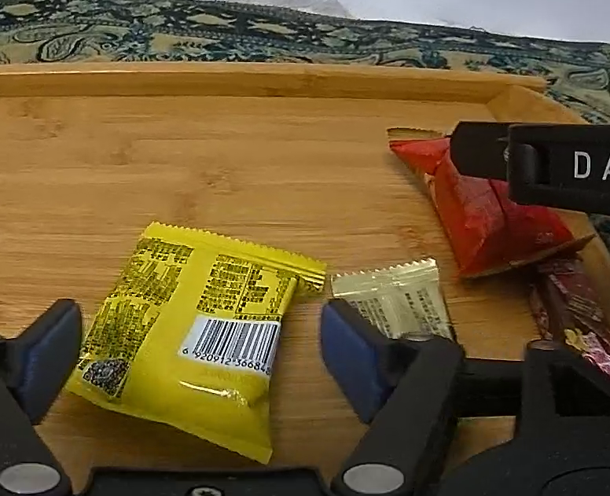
1. What's the camera's distance to the surface at 141,174? Roughly is fine.
10 inches.
2. 10 inches — is the surface at 259,410 closer than that to the camera?
Yes.
3. Compute the depth of the surface at 250,387 in camera coordinates. Roughly is fine.
7 inches.
4. Is the separation between the surface at 315,162 and the camera under 20 inches?
Yes.
5. Is the distance from the camera to the surface at 553,172 smaller than the distance from the camera to the surface at 248,166?
Yes.
